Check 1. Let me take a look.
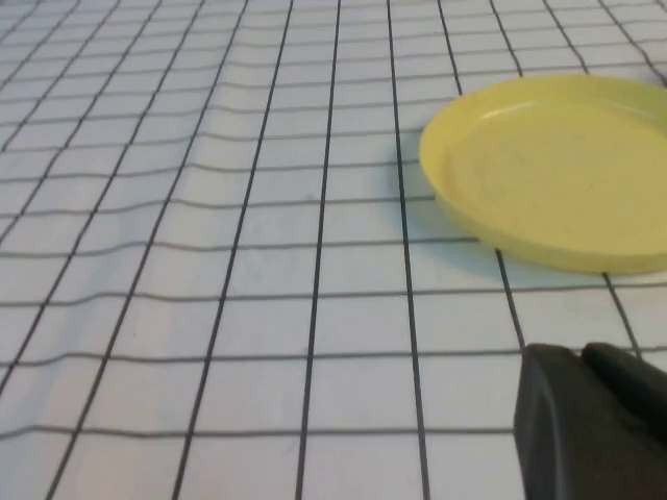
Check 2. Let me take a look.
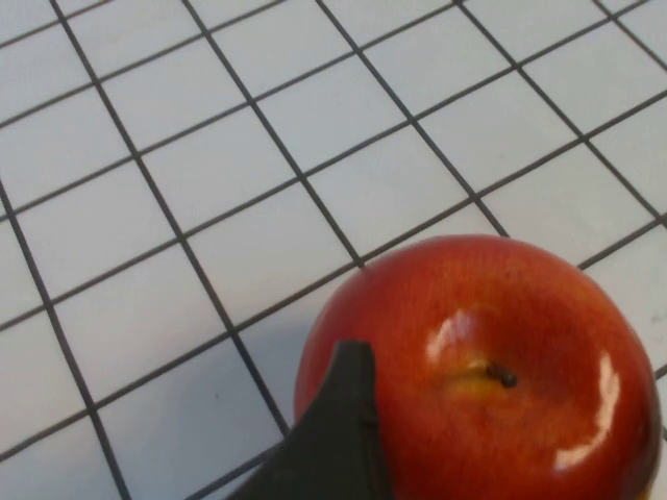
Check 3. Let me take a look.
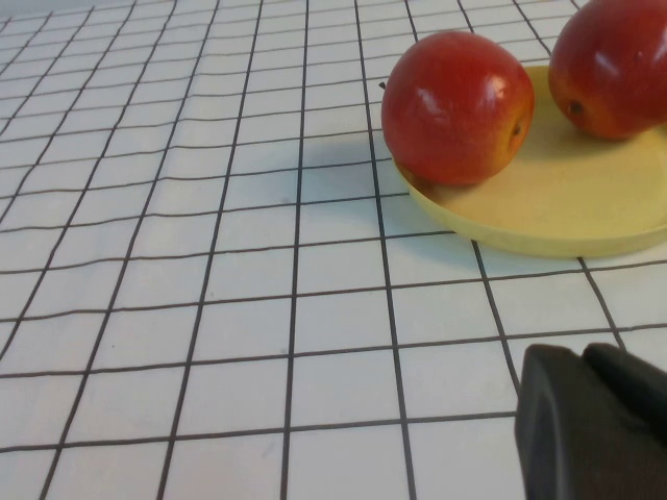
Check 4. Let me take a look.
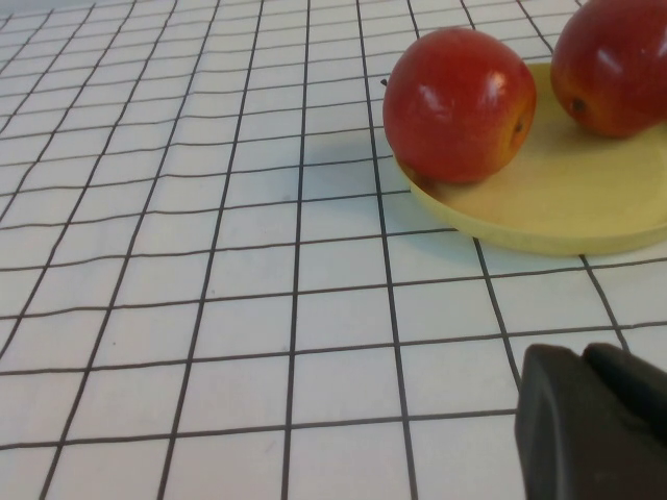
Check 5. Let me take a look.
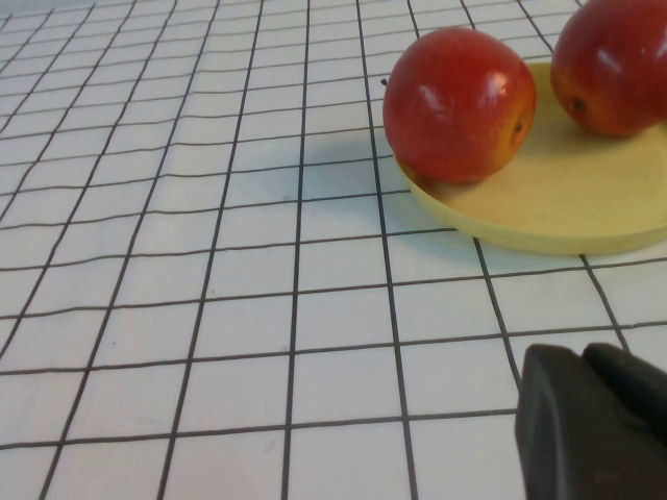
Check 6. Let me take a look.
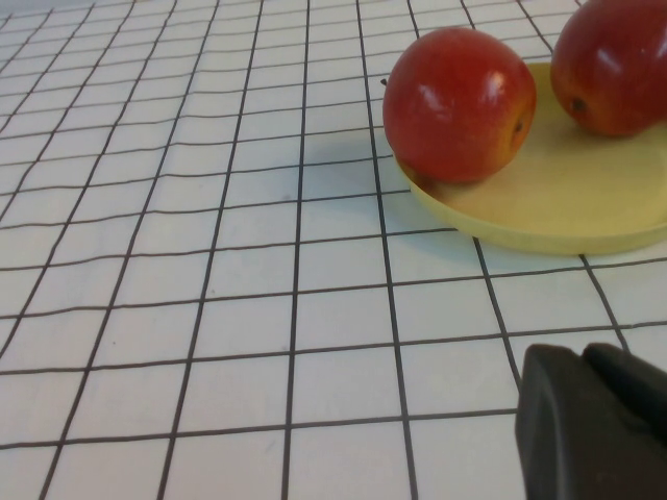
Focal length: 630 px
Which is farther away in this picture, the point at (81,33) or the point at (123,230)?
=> the point at (81,33)
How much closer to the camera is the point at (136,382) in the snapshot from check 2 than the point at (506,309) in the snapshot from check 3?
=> 10.5 centimeters
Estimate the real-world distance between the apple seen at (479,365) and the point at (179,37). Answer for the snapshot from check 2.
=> 18.9 centimeters
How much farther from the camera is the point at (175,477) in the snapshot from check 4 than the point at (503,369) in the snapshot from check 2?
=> 14.1 centimeters
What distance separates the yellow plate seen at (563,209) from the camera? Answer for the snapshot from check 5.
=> 34.2 centimeters
